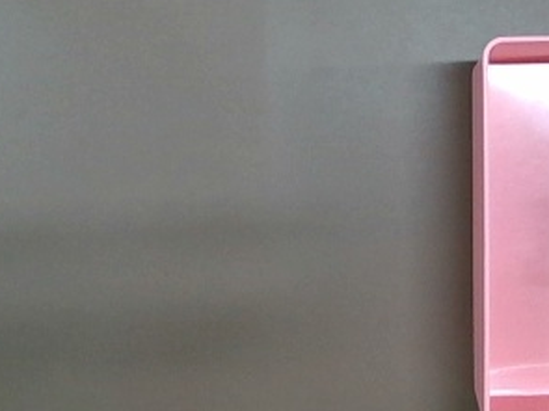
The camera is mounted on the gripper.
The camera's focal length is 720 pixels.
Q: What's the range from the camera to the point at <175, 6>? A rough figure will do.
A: about 63 cm
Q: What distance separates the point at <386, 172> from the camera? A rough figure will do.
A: about 63 cm
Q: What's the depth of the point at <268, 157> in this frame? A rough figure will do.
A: about 63 cm
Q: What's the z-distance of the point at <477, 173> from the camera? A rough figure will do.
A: about 59 cm
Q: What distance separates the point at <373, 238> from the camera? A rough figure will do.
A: about 63 cm
